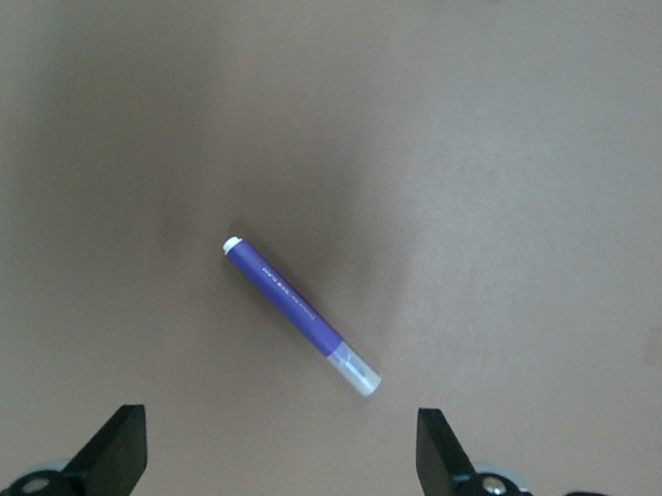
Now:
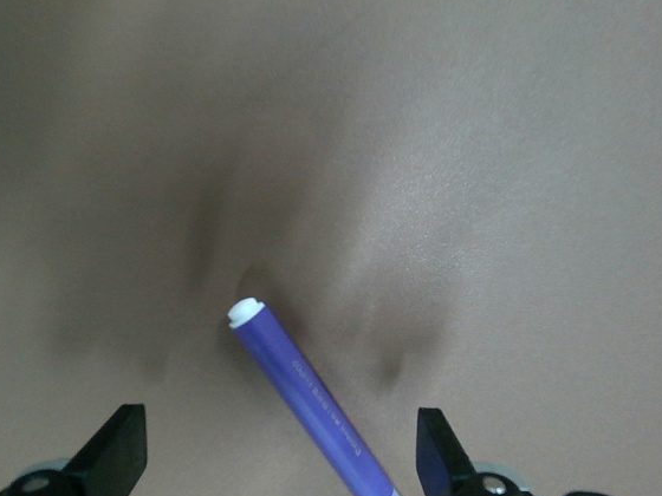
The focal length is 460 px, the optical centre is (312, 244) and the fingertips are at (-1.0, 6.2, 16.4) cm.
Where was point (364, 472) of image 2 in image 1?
[317, 328]
